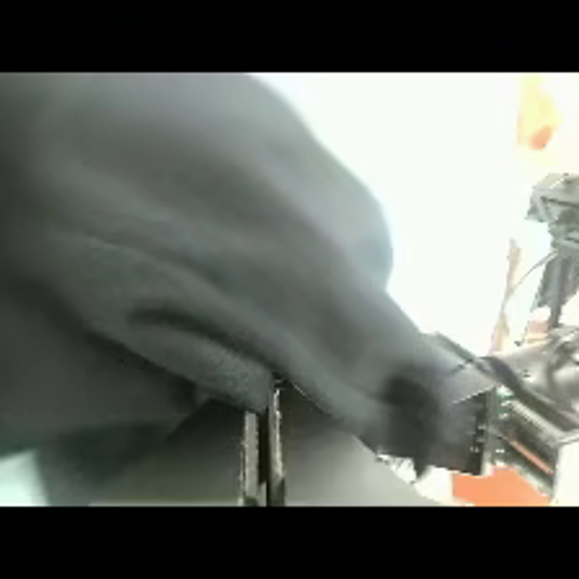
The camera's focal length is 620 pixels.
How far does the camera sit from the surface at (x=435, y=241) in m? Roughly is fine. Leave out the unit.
0.73
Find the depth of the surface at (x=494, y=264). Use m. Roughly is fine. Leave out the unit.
1.13
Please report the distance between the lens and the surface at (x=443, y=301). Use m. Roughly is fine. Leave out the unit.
0.81
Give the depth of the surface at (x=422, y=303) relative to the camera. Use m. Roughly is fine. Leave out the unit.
0.72
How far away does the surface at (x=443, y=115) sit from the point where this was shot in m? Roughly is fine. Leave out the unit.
0.68
